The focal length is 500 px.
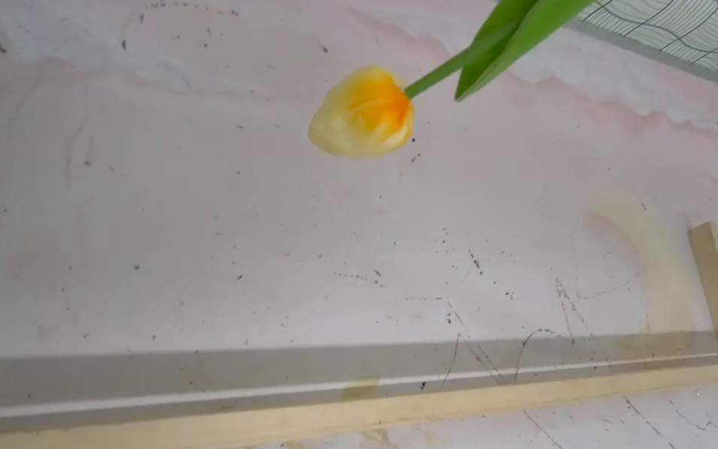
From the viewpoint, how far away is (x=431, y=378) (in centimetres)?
31.7

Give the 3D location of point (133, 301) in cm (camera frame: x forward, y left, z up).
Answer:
(27.6, 11.2, -3.8)

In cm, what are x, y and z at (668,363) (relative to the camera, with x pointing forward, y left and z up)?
(39.8, -27.1, -11.3)

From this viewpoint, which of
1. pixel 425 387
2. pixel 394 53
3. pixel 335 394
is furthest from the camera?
pixel 394 53

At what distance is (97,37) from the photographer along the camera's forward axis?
12.78 inches

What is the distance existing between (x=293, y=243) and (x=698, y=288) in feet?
1.31

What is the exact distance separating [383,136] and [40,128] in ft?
0.64

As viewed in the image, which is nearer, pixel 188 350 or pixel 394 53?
pixel 188 350

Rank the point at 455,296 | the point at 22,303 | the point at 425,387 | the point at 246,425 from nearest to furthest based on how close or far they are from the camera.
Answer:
1. the point at 246,425
2. the point at 22,303
3. the point at 425,387
4. the point at 455,296

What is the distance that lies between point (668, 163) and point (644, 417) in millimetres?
272

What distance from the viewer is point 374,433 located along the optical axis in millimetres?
292

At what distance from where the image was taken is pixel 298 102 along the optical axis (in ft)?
1.18

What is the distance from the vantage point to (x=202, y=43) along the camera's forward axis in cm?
34.8

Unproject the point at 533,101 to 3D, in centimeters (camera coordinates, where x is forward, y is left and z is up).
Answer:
(45.6, -16.4, 10.6)

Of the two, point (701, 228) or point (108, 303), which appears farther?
point (701, 228)

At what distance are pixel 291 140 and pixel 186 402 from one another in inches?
6.41

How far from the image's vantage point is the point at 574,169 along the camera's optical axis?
44.5 cm

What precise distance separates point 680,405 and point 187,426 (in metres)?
0.39

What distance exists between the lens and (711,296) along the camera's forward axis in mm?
445

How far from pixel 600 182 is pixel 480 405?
0.28m

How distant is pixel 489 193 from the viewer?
39.3 cm

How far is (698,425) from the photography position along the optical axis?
0.39 m

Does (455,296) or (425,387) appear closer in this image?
(425,387)
